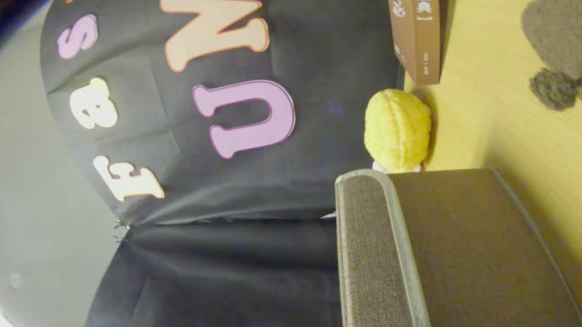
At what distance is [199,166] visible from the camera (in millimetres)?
1094

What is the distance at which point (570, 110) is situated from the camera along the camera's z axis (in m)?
0.149

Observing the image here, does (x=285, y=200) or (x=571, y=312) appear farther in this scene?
(x=285, y=200)

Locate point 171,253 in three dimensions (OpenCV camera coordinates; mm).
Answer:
(-526, 389, 1097)

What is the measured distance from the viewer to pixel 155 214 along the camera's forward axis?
1.300 m

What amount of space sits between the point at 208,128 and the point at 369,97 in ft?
1.759

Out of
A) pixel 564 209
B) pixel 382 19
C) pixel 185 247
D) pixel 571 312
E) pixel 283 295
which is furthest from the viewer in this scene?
pixel 185 247

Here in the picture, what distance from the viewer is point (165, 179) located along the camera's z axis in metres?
1.151

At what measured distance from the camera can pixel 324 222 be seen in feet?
3.522

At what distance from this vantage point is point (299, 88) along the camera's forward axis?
85.5 cm

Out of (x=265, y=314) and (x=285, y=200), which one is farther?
(x=285, y=200)

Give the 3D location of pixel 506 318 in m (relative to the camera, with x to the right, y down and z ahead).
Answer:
(0.133, 0.108, 0.117)

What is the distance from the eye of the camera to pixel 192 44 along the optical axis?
76.7 cm

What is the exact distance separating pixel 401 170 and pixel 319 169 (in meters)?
0.567

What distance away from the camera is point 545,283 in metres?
0.132

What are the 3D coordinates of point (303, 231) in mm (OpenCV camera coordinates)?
(42, 289, 1056)

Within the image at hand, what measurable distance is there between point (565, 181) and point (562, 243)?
6.3 centimetres

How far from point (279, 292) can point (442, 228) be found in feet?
2.523

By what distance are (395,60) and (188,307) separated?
1105 millimetres

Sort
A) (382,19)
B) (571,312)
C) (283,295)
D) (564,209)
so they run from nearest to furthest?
(571,312)
(564,209)
(382,19)
(283,295)

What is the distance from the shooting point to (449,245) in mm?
178

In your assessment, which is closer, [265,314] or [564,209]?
[564,209]

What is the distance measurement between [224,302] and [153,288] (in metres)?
0.352
